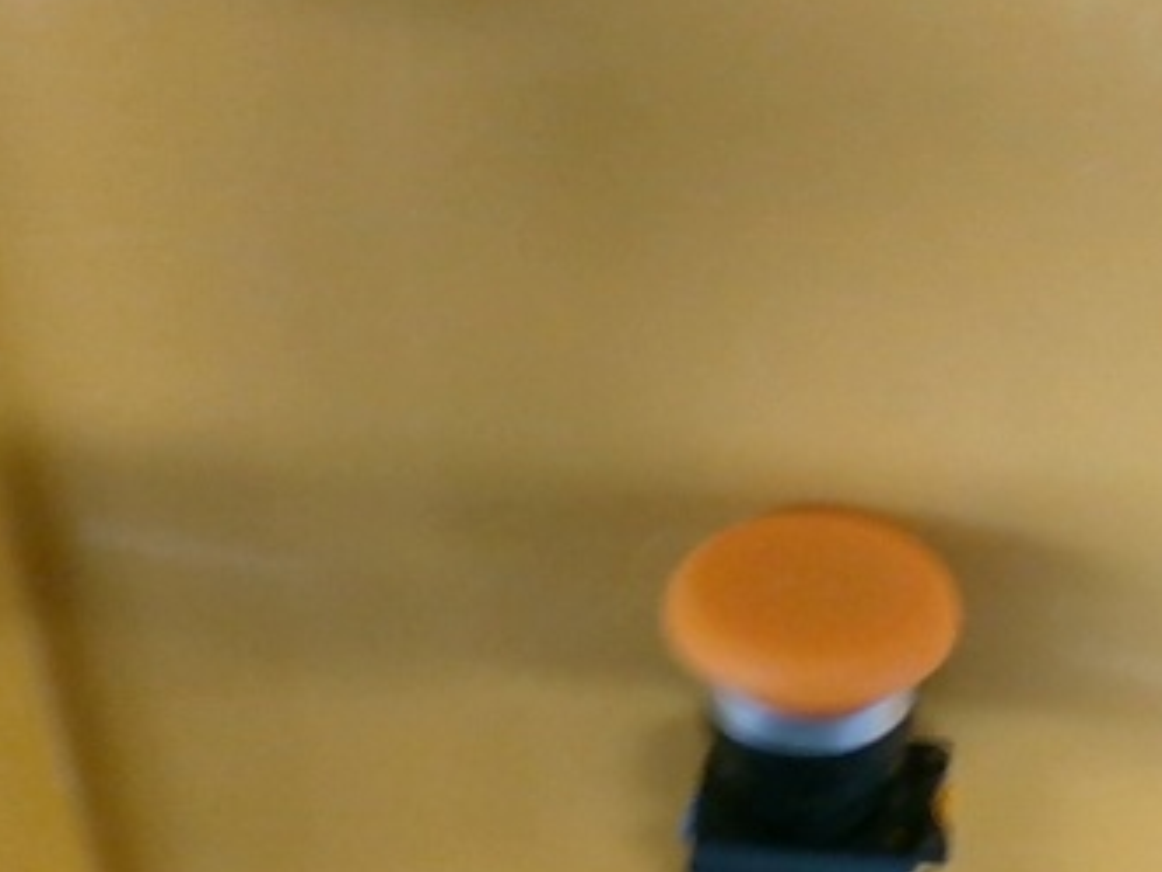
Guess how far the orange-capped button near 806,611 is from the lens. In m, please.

Roughly 0.179 m from the viewpoint.

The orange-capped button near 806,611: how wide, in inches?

My estimate is 1.6 in.

